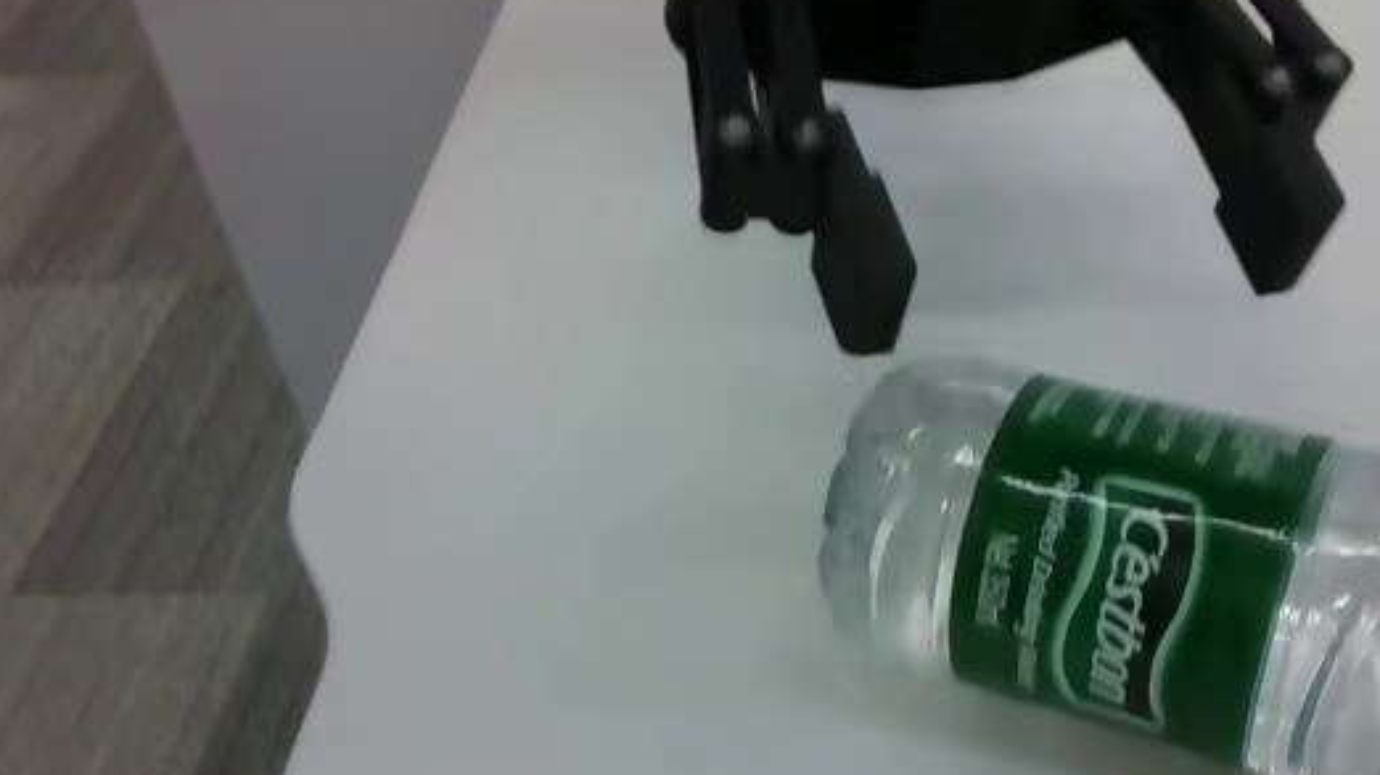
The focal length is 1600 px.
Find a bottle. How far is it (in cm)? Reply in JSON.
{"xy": [1312, 609], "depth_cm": 26.0}
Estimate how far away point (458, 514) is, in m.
0.362
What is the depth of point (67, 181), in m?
1.773
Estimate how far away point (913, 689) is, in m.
0.316
